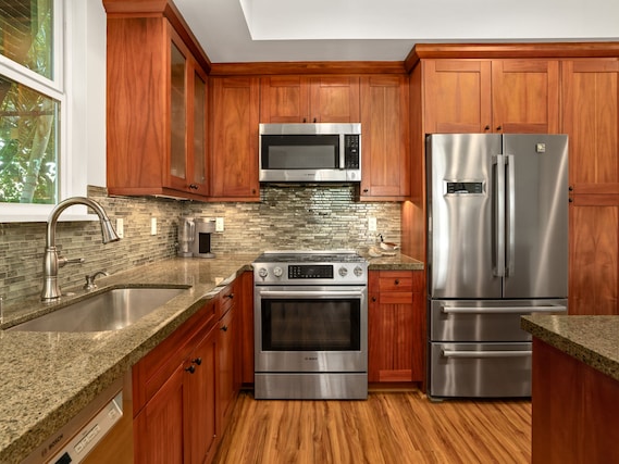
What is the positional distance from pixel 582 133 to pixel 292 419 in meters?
2.77

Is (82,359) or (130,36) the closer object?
(82,359)

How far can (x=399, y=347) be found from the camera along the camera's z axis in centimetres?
273

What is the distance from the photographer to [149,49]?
2.10m

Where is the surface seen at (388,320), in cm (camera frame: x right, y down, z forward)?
(55, 61, 272)

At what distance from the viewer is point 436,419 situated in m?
2.41

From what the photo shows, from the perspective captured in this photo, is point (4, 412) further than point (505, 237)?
No

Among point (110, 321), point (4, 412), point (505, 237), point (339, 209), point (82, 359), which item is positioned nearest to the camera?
point (4, 412)

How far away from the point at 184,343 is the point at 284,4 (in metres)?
2.33

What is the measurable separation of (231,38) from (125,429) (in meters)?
2.42

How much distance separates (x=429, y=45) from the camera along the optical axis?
8.82 ft

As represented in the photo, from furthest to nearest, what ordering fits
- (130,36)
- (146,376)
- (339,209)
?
(339,209) > (130,36) > (146,376)

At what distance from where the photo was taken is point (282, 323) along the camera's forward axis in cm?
264

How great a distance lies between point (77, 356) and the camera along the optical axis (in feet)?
2.89

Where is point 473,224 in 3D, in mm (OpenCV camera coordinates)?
(1084, -50, 2586)

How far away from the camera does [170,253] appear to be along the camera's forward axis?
3.00m

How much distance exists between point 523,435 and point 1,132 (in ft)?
9.63

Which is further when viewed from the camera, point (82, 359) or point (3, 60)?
point (3, 60)

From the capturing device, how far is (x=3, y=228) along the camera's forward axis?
1.43 metres

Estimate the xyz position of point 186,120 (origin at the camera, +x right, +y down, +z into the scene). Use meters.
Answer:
(-0.78, -0.71, 2.46)

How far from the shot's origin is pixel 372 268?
2.68m

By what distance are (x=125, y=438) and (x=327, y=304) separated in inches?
70.6

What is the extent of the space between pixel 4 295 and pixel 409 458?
1.97 metres
